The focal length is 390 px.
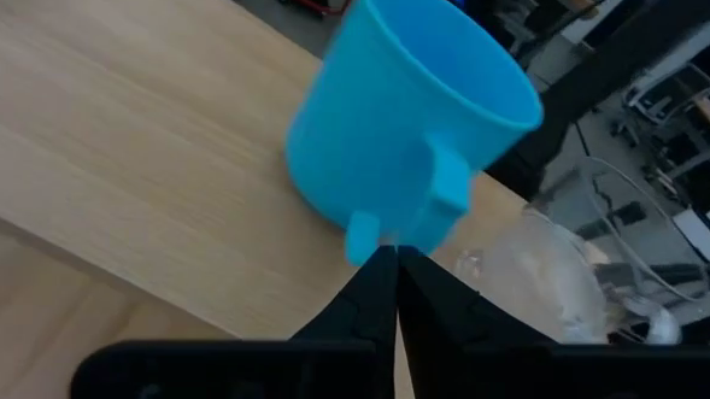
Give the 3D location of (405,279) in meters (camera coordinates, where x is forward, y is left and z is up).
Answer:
(0.084, -0.011, -0.017)

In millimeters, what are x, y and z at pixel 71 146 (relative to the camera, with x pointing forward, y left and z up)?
(147, 106, 20)

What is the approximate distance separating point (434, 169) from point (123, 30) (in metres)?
0.175

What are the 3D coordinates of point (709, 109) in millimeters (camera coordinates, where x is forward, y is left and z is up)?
(4118, -3854, 982)

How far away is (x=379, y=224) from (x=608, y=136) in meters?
4.923

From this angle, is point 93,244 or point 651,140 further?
point 651,140

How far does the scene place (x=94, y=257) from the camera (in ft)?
0.426

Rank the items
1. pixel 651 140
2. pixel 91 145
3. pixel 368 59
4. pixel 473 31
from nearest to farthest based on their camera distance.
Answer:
pixel 368 59 < pixel 91 145 < pixel 473 31 < pixel 651 140

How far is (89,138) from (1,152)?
0.087 feet

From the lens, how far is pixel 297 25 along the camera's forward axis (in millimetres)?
2553

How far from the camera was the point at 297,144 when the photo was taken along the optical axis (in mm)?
168

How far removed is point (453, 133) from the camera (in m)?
0.129

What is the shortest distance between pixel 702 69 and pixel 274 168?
19.163ft

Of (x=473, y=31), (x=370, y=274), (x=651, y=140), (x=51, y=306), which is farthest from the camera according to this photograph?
(x=651, y=140)

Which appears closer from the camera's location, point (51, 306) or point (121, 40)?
point (121, 40)

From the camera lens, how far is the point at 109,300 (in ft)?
0.844

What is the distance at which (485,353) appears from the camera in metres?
0.048

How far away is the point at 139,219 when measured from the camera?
0.474 feet

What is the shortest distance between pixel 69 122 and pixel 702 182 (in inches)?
214.61

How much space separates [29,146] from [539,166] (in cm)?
37.9

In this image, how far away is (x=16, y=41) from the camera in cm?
16.0

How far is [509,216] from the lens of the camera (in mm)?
277

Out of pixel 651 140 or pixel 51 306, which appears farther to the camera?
pixel 651 140
